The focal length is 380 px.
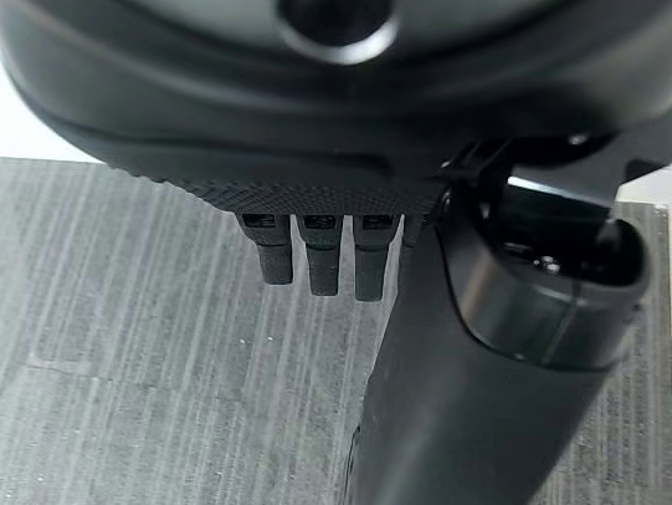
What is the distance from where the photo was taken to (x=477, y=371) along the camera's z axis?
6.1cm

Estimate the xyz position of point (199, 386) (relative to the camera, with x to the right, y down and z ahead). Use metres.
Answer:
(-0.214, 0.212, 0.600)

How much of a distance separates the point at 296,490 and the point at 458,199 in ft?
1.958

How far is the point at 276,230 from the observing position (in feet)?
0.407

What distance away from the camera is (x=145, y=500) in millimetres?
568

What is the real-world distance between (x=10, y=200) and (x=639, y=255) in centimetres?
96.5

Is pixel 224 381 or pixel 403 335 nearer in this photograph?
pixel 403 335

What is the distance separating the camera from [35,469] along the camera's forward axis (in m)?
0.611

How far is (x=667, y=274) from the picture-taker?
51.4 cm

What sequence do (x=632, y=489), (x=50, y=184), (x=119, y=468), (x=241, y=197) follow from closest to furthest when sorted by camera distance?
(x=241, y=197)
(x=632, y=489)
(x=119, y=468)
(x=50, y=184)

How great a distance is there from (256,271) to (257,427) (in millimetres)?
242

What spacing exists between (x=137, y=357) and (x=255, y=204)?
0.645 metres

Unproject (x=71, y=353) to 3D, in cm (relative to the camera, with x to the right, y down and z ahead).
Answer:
(-44.0, 17.1, 65.3)

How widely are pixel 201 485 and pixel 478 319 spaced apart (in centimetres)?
64.4

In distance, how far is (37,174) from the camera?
76.1 centimetres

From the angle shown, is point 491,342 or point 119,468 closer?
point 491,342

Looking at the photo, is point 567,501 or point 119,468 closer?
point 567,501

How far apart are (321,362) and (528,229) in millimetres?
549

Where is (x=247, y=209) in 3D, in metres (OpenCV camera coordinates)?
(-0.022, -0.010, 0.096)

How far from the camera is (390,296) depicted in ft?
1.901

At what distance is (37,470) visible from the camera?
1.999 feet

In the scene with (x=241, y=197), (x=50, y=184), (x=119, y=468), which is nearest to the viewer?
(x=241, y=197)

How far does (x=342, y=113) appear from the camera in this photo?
0.053m
